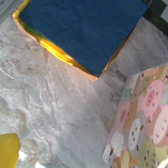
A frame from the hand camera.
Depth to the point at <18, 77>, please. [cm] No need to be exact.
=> Somewhere near 37 cm.
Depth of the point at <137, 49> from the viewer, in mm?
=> Looks like 419 mm.
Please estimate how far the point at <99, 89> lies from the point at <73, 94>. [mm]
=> They're about 65 mm apart.
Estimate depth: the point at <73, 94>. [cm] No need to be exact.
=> 39 cm from the camera.
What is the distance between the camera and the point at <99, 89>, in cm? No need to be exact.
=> Its depth is about 40 cm.
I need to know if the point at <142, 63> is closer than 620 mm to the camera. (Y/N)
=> Y
